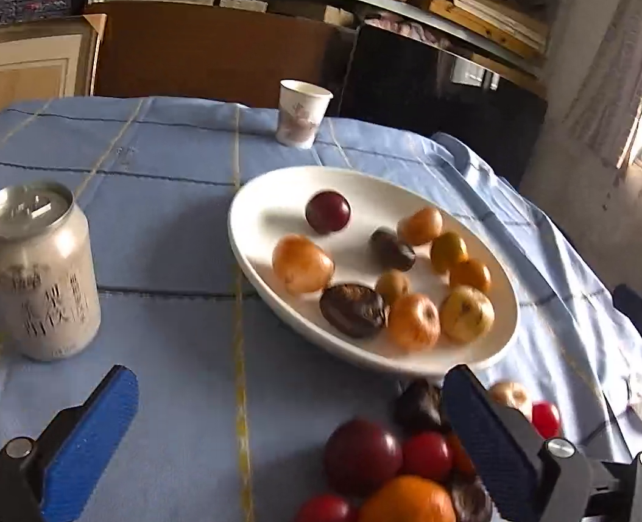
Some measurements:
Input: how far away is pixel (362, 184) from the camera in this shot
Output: 0.397 metres
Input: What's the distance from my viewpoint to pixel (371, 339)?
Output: 0.245 metres
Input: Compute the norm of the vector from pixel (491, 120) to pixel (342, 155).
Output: 1.176 metres
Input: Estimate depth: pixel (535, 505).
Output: 0.055 metres
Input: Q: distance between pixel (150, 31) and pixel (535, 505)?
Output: 1.368 metres
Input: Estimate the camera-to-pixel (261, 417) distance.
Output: 0.194 metres
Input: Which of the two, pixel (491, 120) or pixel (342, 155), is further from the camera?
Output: Pixel (491, 120)
